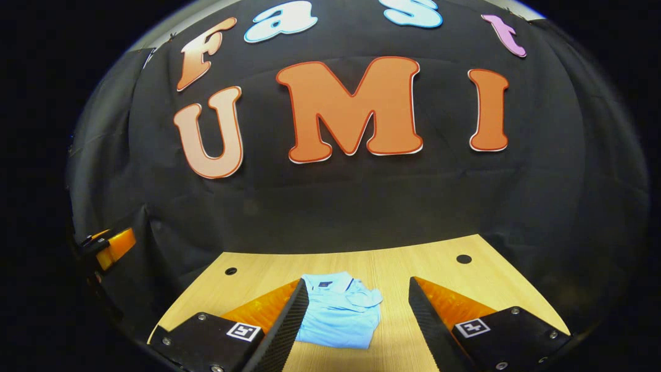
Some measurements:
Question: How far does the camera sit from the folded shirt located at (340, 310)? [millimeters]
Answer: 388 mm.

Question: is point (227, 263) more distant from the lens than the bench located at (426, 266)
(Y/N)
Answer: Y.

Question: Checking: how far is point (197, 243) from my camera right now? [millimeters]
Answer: 710 mm.

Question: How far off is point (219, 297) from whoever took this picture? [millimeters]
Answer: 460 mm.

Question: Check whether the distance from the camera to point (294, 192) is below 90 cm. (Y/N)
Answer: Y.

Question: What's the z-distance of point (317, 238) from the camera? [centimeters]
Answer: 65.6 cm.

